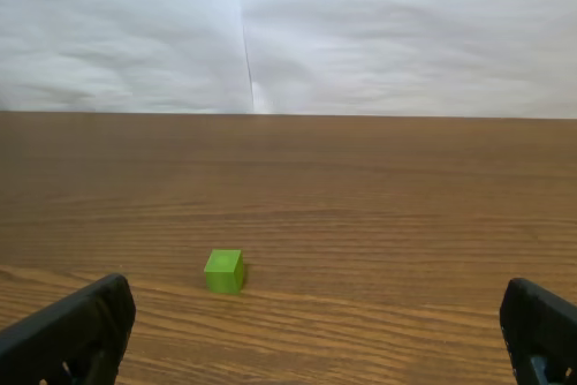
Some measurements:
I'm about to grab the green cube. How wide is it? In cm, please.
3.2

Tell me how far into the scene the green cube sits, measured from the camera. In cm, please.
32.3

